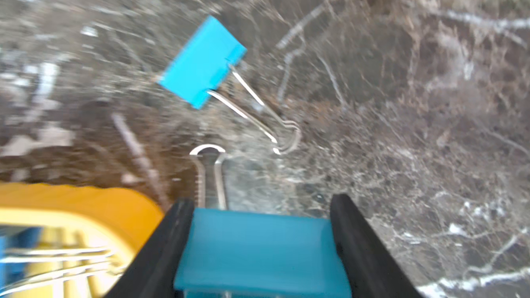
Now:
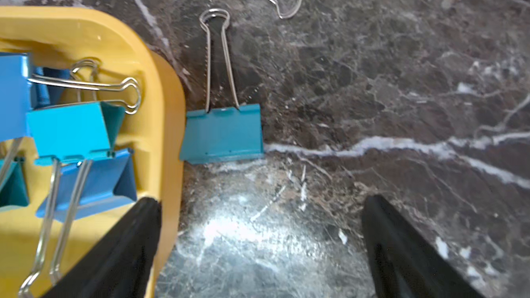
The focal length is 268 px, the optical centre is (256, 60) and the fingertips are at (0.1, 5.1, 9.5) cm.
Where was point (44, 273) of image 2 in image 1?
out of view
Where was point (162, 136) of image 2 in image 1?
out of view
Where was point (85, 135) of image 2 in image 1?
out of view
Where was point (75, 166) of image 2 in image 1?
out of view
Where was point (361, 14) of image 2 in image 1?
[359, 150]
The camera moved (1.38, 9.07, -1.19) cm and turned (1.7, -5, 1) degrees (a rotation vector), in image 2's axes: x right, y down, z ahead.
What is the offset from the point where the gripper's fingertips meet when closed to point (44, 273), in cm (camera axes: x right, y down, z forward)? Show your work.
Match in image 1: out of view, so can't triangulate
Depth ≈ 15.1 cm
Right of the camera ≈ -12.0 cm
Down from the camera ≈ 11.3 cm
From the fingertips = (right, down, depth) - fingertips = (-12.0, 11.3, 15.1) - (0.1, 5.1, 9.5) = (-12.1, 6.2, 5.6) cm
Would closing now pinch that exact spot? no
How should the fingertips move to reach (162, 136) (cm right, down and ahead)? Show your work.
Match in image 1: out of view, so can't triangulate
Depth ≈ 12.4 cm
Right of the camera ≈ -4.4 cm
Down from the camera ≈ 3.3 cm
From the fingertips = (right, down, depth) - fingertips = (-4.4, 3.3, 12.4) - (0.1, 5.1, 9.5) = (-4.5, -1.8, 2.9) cm
Would closing now pinch that exact spot? no
